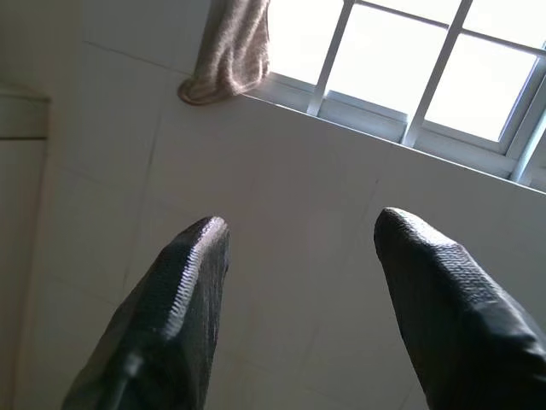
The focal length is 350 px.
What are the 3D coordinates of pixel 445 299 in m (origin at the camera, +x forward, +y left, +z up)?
(0.062, -0.031, -0.018)

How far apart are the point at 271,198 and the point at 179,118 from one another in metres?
0.206

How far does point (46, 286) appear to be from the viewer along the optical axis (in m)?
0.749

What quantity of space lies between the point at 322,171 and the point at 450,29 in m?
0.304

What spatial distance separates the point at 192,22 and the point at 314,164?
298 millimetres

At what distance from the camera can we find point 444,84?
0.588 meters

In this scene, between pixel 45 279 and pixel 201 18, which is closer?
pixel 201 18

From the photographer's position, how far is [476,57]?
0.573m

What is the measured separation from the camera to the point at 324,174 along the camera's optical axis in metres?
0.549

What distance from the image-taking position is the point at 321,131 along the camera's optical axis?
0.540m

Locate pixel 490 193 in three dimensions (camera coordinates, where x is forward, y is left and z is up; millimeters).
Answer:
(505, -318, 12)

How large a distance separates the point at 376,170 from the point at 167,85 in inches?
14.49

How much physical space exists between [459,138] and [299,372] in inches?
19.56

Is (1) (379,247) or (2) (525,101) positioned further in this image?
(2) (525,101)

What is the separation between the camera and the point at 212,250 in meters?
0.083

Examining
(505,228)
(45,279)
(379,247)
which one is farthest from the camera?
(45,279)

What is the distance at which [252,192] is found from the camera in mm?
578

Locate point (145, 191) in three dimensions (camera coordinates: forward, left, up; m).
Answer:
(0.626, 0.233, 0.018)

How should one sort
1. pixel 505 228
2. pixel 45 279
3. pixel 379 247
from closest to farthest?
pixel 379 247
pixel 505 228
pixel 45 279

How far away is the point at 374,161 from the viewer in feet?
1.744

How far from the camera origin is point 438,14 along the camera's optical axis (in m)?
0.558

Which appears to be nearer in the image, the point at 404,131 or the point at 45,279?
the point at 404,131

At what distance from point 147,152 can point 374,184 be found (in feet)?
1.281
